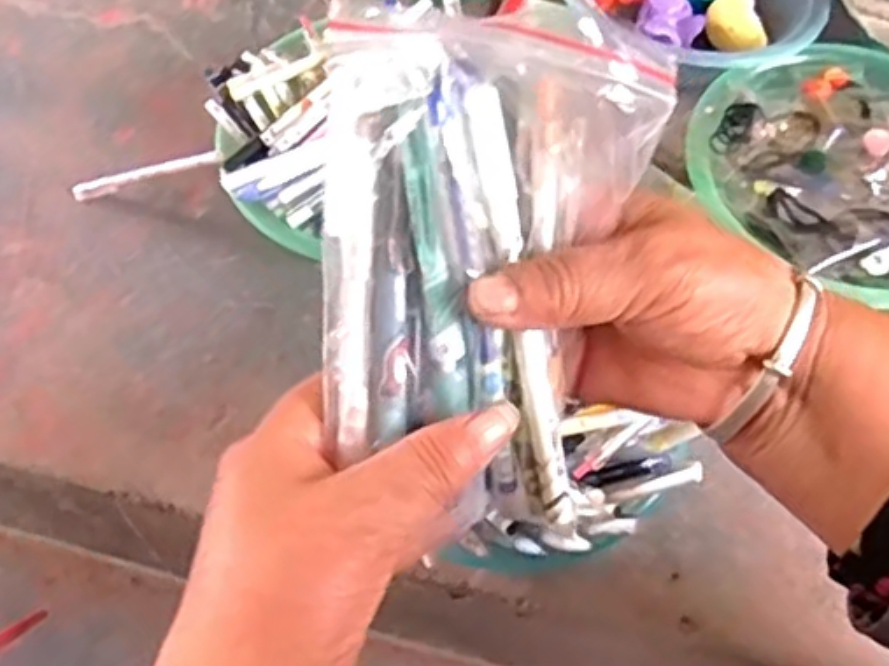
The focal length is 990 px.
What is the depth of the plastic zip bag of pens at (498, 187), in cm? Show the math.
Edges: (543, 2), (546, 525)
Physical span ≈ 15.9 cm
Apparent span = √((546 - 543)² + (525 - 2)²) = 523 px
Depth = focal length · physical span / apparent span = 990 · 15.9 / 523 = 30.1 cm
